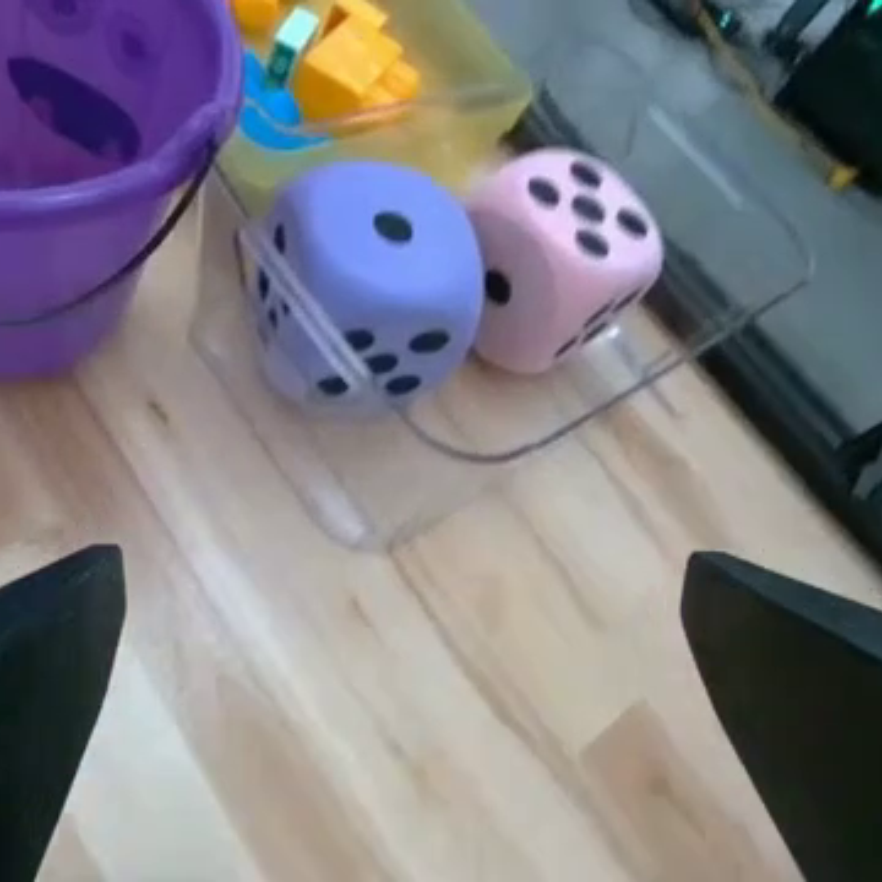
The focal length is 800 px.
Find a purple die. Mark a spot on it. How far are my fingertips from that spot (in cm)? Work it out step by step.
Where the fingertips would meet: pixel (410, 580), depth ≈ 10.9 cm
Purple die: pixel (368, 231), depth ≈ 31.3 cm
Ahead = object depth - fingertip depth = 31.3 - 10.9 = 20.4 cm
Right of the fingertips ≈ 0.3 cm
Down from the fingertips ≈ -10.2 cm
Distance = √(ahead² + right² + down²) = √(20.4² + 0.3² + (-10.2)²) = 22.8 cm
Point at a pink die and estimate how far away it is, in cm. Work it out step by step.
Pixel: (564, 221)
Opposite edges: (486, 179), (599, 330)
Size in pixels = √((599 - 486)² + (330 - 179)²) = 189 px
Physical size ≈ 8.9 cm
Depth = focal length × physical size / size in pixels = 800 × 8.9 / 189 = 37.7 cm
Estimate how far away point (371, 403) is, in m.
0.26
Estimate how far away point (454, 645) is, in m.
0.33
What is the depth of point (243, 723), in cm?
29.2
